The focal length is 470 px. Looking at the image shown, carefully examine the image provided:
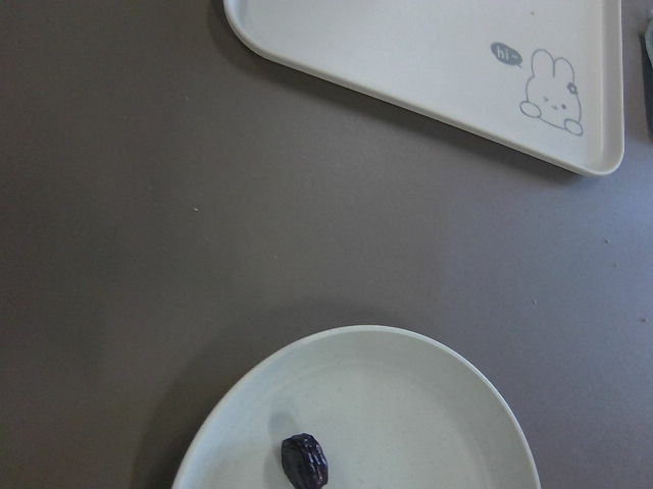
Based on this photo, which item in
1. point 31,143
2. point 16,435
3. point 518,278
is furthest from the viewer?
point 518,278

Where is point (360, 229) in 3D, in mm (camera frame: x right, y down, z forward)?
(20, -10, 283)

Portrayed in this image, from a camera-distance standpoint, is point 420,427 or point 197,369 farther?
point 420,427

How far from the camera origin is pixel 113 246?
234 millimetres

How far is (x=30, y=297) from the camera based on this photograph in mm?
217

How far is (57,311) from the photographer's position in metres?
0.220

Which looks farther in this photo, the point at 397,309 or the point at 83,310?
the point at 397,309

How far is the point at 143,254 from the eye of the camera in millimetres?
238

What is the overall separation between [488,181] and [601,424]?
18.0 cm

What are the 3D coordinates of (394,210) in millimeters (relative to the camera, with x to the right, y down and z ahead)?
(42, -23, 294)

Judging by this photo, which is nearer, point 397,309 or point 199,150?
point 199,150

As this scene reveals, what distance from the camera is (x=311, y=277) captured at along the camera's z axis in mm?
266

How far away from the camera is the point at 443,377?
0.857 ft

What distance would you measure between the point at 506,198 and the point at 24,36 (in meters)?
0.299

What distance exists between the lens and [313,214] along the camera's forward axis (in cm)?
27.4

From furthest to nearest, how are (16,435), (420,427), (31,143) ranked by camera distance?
(420,427)
(31,143)
(16,435)

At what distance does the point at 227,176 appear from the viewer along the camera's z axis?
26.1cm

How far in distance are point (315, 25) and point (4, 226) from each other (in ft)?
0.681

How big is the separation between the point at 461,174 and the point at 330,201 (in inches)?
3.85

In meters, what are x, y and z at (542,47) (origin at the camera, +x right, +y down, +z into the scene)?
(0.167, -0.155, 0.367)

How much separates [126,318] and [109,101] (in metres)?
0.113

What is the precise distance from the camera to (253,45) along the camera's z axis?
0.272 metres

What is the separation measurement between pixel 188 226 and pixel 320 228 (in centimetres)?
7.4
